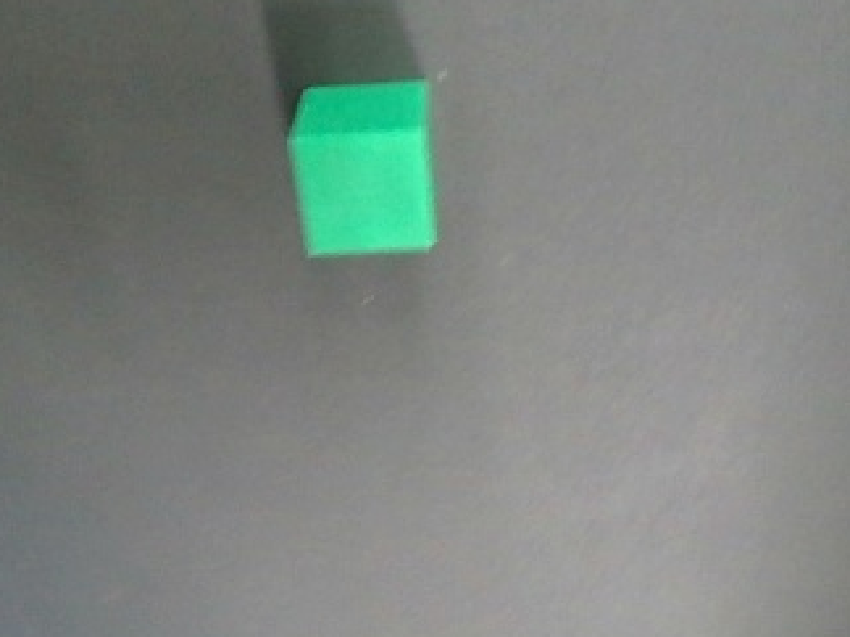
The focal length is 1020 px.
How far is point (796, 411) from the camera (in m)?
0.365
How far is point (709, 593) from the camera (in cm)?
42.7
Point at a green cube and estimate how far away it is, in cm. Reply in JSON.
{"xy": [359, 135], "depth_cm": 26.7}
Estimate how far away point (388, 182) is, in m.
0.275
